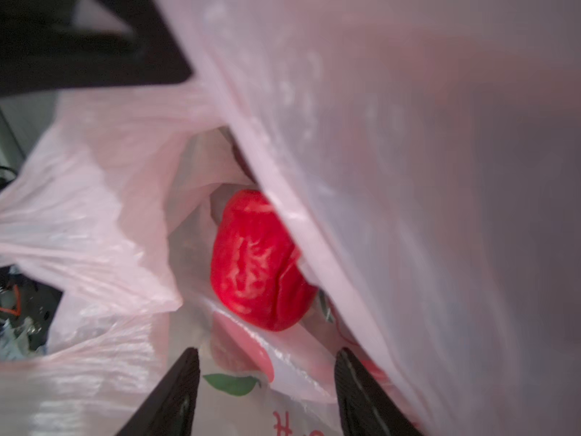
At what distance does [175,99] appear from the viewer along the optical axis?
63 millimetres

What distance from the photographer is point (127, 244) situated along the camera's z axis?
0.073 m

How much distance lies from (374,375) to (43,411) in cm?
13.2

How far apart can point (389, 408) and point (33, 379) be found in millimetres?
141

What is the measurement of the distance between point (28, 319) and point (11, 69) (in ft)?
1.042

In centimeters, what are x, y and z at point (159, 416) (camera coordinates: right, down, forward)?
(-3.2, 4.5, 5.7)

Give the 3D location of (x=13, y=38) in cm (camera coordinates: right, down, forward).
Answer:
(-5.5, -3.3, 4.5)

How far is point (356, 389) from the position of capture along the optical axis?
0.079 meters

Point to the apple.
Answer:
[256,261]

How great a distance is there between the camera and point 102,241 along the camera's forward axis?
0.073 meters

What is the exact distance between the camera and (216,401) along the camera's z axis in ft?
0.383

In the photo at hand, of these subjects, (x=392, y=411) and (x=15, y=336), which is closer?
(x=392, y=411)

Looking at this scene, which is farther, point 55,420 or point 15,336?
point 15,336

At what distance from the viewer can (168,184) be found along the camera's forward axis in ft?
0.272

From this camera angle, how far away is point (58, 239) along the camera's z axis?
0.257 ft

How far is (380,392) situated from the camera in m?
0.072

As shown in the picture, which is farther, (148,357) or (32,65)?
(148,357)

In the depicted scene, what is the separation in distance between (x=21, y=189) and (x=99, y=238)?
0.088 ft
